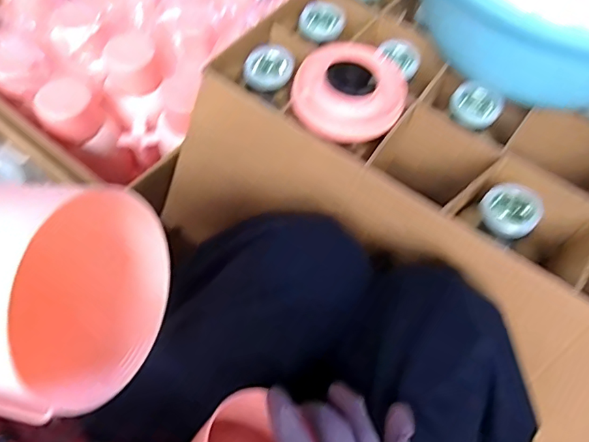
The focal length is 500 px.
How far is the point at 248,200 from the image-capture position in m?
0.635

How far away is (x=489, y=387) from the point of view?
1.364 ft

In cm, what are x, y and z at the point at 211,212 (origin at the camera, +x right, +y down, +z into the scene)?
(-11.0, -1.1, 65.8)

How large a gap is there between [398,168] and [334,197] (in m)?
0.129

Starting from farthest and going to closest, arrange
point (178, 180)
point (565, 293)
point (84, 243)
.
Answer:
point (178, 180) → point (565, 293) → point (84, 243)

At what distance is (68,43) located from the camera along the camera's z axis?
2.632 ft

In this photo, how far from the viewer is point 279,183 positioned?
61.4 cm

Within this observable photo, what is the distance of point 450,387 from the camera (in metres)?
0.387

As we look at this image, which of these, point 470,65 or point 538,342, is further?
point 470,65

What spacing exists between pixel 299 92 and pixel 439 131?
0.190 metres

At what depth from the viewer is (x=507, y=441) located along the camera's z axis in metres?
0.433

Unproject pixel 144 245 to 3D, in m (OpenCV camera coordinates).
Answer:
(-0.101, 0.017, 0.334)

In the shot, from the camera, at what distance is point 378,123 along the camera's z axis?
0.573m

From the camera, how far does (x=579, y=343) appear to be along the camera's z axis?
0.487 m

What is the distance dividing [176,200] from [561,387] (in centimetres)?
49.5

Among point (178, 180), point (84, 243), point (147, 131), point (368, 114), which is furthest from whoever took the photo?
point (147, 131)

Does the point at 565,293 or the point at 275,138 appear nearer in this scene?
the point at 565,293

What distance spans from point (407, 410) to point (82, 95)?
0.622 metres

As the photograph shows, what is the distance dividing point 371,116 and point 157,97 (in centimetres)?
40.6

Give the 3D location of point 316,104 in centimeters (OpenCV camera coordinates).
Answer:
(2.6, -13.6, 58.4)

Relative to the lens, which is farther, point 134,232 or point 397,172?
point 397,172

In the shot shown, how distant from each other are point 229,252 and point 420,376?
206 mm

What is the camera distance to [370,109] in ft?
1.883
